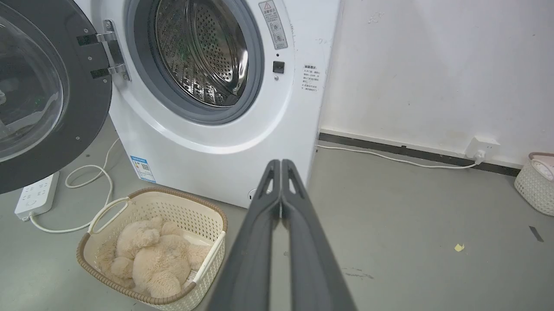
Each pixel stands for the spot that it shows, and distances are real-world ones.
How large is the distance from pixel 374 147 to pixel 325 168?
29.4 centimetres

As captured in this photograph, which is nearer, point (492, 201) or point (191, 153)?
point (191, 153)

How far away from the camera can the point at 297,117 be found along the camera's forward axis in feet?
1.478

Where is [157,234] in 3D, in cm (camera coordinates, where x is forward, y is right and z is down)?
(48.1, -27.3, 18.7)

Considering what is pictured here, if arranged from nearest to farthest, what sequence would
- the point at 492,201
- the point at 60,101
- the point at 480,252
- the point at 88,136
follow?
the point at 60,101 → the point at 88,136 → the point at 480,252 → the point at 492,201

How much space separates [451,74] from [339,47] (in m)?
0.426

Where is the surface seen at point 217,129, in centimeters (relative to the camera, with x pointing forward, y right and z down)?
(55.8, -15.5, -6.2)

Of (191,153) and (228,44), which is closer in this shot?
(191,153)

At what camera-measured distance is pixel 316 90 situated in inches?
16.00

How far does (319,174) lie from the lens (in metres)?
0.895

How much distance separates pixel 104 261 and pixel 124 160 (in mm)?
563

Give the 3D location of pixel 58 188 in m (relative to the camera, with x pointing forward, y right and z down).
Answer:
(0.775, -0.833, 0.134)

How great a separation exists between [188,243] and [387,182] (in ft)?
2.503

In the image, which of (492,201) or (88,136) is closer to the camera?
(88,136)

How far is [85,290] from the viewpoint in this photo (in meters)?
0.503

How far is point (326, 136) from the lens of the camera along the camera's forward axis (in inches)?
42.32

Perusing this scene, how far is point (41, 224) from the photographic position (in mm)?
644

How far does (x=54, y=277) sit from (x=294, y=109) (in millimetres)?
755

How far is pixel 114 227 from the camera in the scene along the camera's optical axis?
0.523m

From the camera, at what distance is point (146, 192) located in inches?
22.84

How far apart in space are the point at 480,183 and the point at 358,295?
76.9 cm

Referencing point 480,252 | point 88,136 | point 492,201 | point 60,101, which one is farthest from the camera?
point 492,201

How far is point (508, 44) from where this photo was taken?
0.672 m
